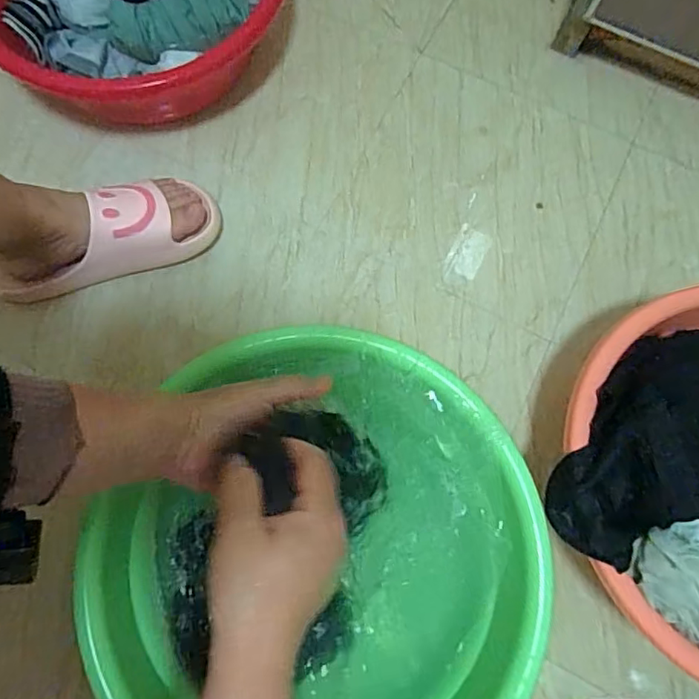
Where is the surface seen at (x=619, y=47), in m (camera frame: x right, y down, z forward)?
(0.328, -0.374, 0.672)

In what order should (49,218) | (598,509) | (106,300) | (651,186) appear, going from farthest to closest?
1. (651,186)
2. (106,300)
3. (49,218)
4. (598,509)

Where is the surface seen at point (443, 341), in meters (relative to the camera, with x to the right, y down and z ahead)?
(0.104, -0.013, 0.631)

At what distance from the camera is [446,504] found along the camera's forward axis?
19.69 inches

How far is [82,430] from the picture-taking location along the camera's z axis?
0.338 m

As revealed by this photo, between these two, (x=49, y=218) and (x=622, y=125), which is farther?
(x=622, y=125)

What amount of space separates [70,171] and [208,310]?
0.884 feet

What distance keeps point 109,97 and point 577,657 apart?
74.5 cm

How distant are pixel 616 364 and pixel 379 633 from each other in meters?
0.315

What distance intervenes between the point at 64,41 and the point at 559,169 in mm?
602

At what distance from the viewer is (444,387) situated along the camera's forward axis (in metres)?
0.485

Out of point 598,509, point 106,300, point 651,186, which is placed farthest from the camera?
point 651,186

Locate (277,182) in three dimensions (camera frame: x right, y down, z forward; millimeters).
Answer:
(-91, -212, 674)

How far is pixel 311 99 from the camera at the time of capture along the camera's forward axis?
27.68 inches

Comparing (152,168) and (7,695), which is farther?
(152,168)

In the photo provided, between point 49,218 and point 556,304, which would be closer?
point 49,218

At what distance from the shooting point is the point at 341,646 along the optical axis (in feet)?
1.589

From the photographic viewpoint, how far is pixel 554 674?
0.562 m

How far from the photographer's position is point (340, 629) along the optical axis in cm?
48.3

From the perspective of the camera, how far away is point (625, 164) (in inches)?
27.15

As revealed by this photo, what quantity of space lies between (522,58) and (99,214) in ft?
1.891

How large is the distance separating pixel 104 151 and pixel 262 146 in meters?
0.202

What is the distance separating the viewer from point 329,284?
2.111 ft
